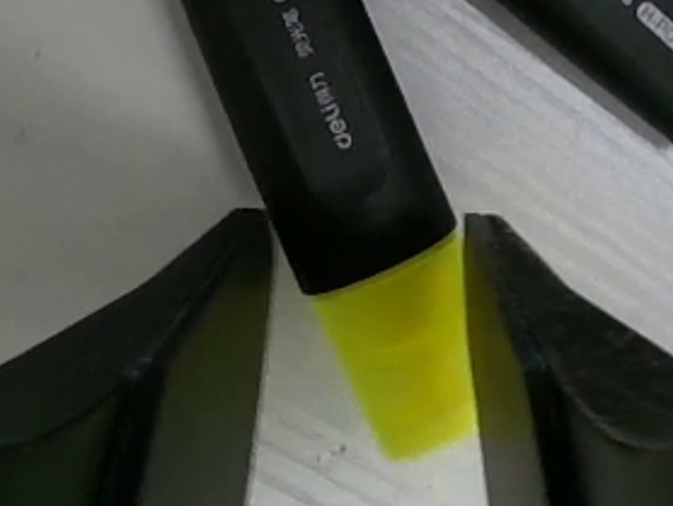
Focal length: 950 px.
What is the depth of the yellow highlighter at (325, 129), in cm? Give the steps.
Actual size: about 2.6 cm
Endpoints: (249, 162), (402, 96)
Size in the image = sqrt((402 - 249)^2 + (162 - 96)^2) = 167 px
Distance = focal length * actual size / size in the image = 950 * 2.6 / 167 = 14.8 cm
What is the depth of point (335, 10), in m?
0.144
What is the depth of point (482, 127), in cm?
16.3
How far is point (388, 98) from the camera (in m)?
0.148
